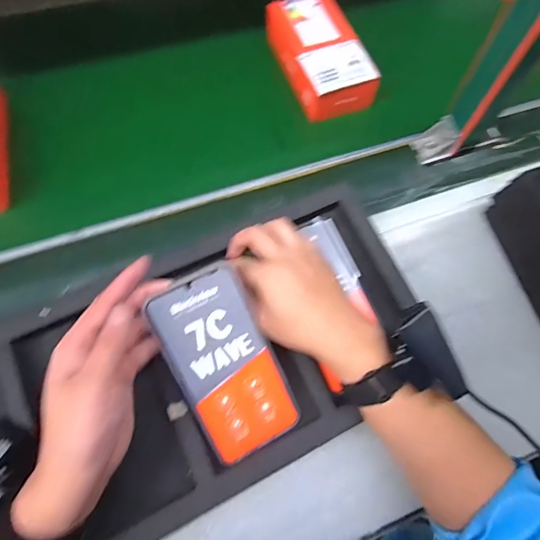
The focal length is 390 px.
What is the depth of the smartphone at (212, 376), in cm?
32.9
